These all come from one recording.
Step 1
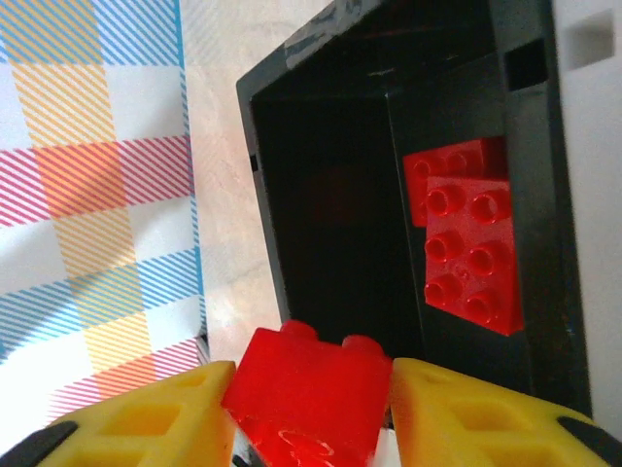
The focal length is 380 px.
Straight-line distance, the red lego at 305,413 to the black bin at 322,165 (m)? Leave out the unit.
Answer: 0.120
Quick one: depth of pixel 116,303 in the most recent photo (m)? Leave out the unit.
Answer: 0.555
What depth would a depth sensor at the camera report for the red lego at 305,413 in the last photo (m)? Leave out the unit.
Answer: 0.072
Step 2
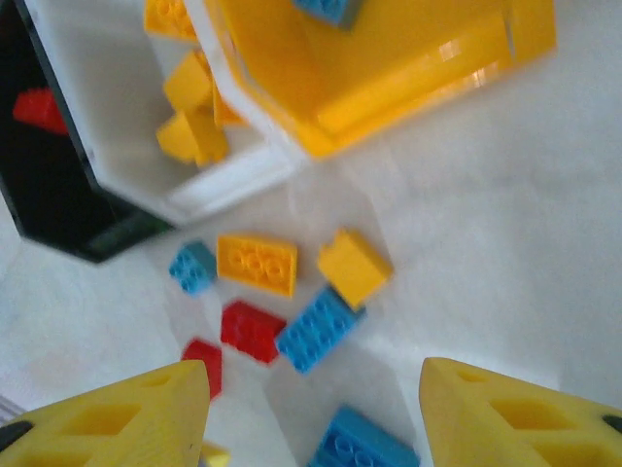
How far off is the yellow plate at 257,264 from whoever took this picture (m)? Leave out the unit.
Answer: 0.270
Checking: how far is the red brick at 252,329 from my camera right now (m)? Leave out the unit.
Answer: 0.283
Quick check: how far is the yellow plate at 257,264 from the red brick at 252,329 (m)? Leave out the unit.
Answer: 0.051
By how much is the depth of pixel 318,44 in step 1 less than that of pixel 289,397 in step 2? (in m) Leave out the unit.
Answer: 0.196
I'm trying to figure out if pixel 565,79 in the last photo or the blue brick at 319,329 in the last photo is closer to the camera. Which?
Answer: pixel 565,79 in the last photo
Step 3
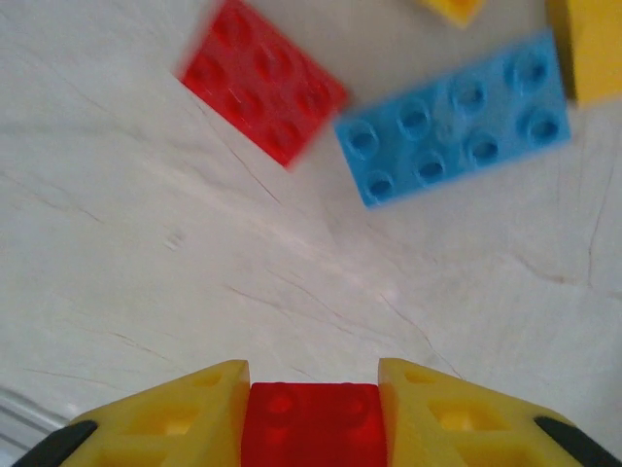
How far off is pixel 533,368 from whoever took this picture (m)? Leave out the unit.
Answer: 0.164
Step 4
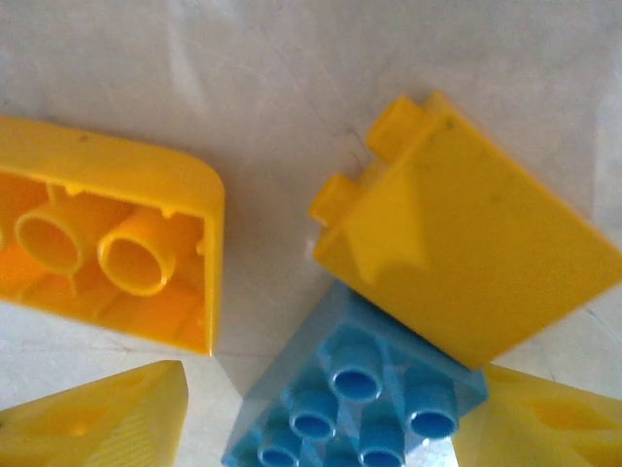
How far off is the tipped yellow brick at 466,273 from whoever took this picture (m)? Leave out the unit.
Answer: 0.061
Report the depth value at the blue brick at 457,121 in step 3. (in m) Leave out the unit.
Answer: 0.112
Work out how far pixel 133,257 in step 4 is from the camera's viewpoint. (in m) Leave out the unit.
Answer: 0.068
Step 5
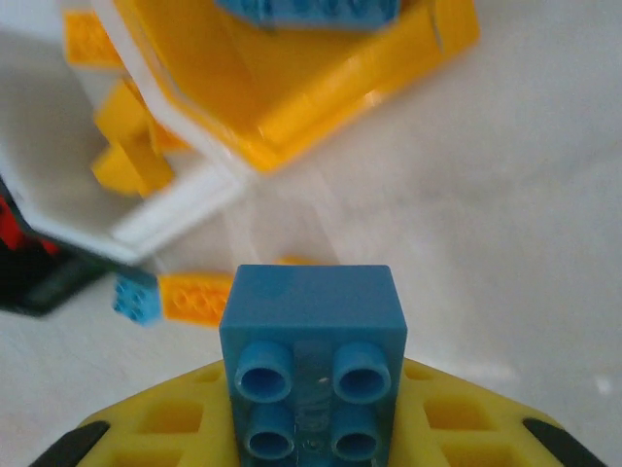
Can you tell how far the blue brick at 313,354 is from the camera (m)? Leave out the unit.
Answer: 0.065
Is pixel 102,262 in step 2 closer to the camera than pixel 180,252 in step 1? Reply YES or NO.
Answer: YES
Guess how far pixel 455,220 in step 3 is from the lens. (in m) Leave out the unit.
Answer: 0.145
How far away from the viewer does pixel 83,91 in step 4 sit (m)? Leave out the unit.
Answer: 0.074
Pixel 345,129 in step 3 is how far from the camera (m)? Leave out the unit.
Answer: 0.119
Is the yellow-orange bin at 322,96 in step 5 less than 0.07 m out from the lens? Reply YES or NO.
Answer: NO
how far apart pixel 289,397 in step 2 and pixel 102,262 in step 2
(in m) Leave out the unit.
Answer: 0.198
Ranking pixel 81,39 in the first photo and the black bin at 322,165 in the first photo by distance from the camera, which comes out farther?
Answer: pixel 81,39 in the first photo
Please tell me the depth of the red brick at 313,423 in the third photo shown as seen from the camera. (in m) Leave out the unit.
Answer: 0.078
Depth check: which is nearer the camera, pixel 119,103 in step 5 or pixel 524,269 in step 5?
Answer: pixel 524,269 in step 5
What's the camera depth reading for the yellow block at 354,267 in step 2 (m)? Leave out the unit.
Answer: 0.235
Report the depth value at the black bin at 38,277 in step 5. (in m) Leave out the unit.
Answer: 0.278
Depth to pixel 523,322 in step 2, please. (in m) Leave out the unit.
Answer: 0.210
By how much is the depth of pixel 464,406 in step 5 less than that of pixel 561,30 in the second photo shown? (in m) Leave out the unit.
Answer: 0.107
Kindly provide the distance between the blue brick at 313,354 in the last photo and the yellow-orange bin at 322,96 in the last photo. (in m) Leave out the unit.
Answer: 0.138
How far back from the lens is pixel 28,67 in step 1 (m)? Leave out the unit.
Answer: 0.396
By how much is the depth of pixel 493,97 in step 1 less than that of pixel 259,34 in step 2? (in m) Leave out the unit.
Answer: 0.039
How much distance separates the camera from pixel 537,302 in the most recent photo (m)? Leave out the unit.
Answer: 0.199
